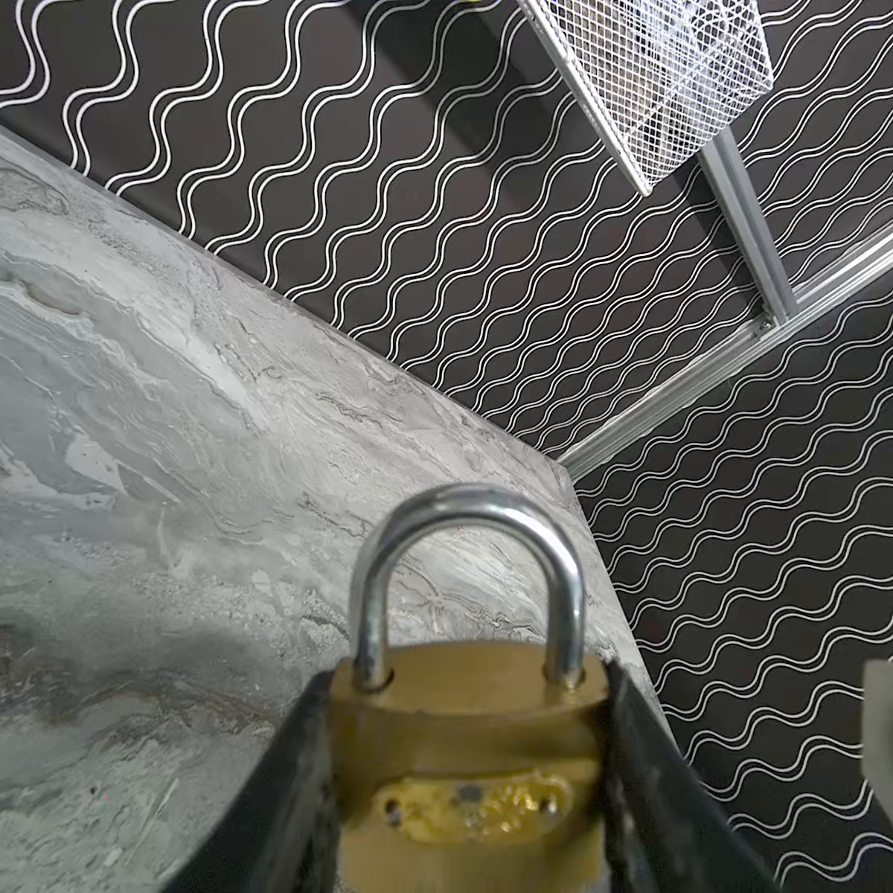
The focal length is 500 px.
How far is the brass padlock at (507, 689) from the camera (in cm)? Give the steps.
Real span: about 4.5 cm
Edges: (330, 689), (608, 689)
Span in pixels = 608 - 330 = 278 px
Distance = focal length * real span / span in pixels = 500 * 4.5 / 278 = 8.1 cm
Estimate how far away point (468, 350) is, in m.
0.66
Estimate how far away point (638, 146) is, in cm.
36.6
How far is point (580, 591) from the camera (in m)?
0.08
